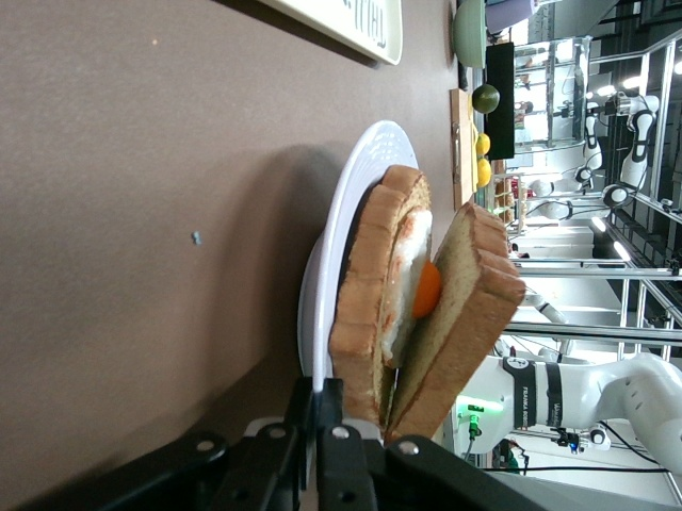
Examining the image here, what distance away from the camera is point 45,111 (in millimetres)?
95

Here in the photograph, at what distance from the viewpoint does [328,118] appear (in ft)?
0.81

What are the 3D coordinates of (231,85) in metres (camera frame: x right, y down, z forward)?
(-0.044, -0.068, 0.160)

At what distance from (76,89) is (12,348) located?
6.3 centimetres

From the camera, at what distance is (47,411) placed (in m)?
0.10

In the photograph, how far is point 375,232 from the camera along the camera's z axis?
0.618 ft

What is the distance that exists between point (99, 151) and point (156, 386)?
0.229ft

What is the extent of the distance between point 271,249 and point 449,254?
0.365 ft

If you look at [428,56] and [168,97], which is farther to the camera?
[428,56]

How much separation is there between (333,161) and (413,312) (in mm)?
103

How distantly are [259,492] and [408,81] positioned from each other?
448 millimetres

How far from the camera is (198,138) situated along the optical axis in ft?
0.47

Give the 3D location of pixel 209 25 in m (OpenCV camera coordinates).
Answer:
(-0.049, -0.085, 0.148)

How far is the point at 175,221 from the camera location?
0.13m

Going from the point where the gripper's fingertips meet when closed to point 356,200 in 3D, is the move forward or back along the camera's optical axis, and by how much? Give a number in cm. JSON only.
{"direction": "forward", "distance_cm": 2.3}

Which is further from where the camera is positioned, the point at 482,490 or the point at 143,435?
the point at 143,435

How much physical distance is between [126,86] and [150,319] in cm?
6.7

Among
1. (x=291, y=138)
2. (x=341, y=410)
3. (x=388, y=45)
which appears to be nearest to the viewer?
(x=341, y=410)

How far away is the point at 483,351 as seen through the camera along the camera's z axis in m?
0.18

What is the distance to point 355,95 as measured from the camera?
0.29 metres

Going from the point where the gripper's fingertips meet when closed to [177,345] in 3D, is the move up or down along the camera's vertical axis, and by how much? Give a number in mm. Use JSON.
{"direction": "up", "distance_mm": 35}

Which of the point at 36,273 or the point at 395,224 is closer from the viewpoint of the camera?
the point at 36,273

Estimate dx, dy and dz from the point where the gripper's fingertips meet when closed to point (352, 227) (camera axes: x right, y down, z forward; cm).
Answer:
(1.4, -7.7, 2.3)

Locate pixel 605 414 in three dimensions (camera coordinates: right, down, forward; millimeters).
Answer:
(442, 262, 692)

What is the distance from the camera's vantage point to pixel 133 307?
0.386 ft

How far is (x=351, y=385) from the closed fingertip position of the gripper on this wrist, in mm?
18

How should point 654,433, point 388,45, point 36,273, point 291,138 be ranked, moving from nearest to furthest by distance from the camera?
point 36,273
point 291,138
point 388,45
point 654,433
